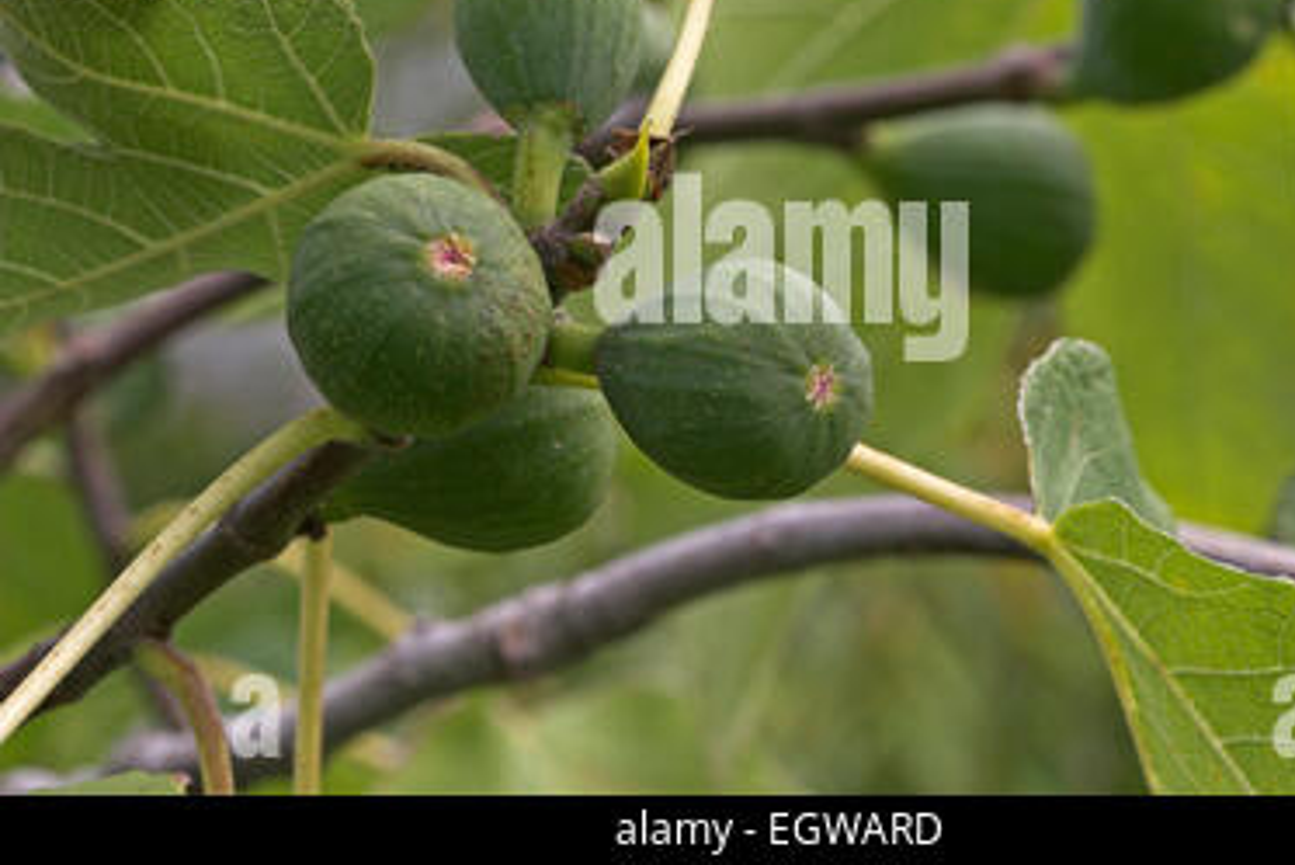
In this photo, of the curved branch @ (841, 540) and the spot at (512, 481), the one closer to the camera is the spot at (512, 481).
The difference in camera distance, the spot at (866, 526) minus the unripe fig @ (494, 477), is 3.1 inches.
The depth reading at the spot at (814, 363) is 15.2 inches.
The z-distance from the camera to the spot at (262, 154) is 16.5 inches.
